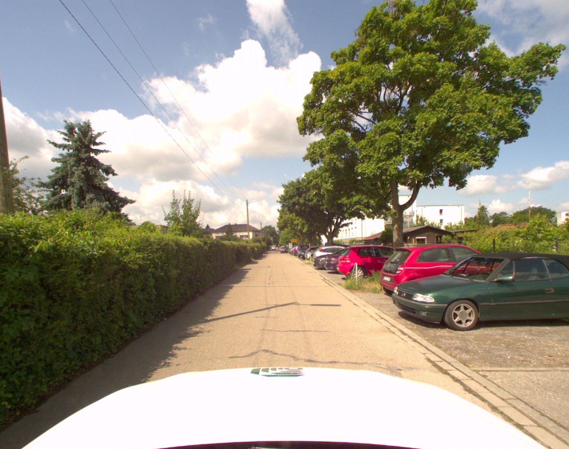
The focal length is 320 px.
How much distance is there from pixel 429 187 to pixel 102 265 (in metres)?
12.4

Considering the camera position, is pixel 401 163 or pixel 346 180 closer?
pixel 401 163

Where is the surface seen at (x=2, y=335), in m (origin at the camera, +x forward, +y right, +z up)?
(2.81, -2.61, -1.01)

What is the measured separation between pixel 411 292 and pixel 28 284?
596cm

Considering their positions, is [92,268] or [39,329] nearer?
[39,329]

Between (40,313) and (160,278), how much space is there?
332 cm

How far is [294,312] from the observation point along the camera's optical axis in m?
7.23

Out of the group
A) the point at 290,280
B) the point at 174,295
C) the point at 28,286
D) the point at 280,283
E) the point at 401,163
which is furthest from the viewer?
the point at 290,280

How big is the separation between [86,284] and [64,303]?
12.8 inches

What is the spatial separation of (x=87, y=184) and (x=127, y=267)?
1125 inches

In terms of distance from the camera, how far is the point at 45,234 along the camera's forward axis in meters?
3.50

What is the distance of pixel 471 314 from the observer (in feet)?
19.0

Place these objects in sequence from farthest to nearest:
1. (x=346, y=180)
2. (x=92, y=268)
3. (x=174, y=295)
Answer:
(x=346, y=180)
(x=174, y=295)
(x=92, y=268)

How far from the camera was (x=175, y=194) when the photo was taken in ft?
41.7

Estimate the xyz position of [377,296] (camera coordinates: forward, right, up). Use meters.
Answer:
(9.50, 2.74, -2.12)

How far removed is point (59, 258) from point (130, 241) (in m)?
1.24

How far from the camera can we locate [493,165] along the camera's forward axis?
8223 millimetres

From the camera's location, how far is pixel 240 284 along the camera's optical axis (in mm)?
12587

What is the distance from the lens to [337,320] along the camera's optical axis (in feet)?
21.5

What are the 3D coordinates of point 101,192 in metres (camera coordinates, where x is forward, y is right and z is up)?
(29.03, -16.84, 2.90)

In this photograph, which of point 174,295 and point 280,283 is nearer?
point 174,295

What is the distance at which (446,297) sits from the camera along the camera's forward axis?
580cm

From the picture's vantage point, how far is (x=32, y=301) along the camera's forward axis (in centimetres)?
322
